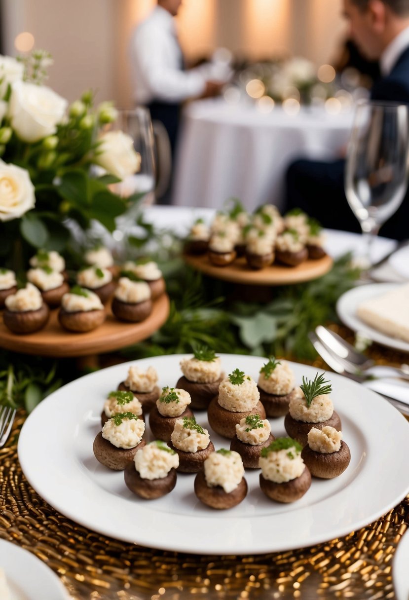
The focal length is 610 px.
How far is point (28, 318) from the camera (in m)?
0.834
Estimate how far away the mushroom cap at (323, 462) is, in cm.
59.3
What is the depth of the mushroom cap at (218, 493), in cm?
54.5
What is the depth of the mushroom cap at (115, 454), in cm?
60.4
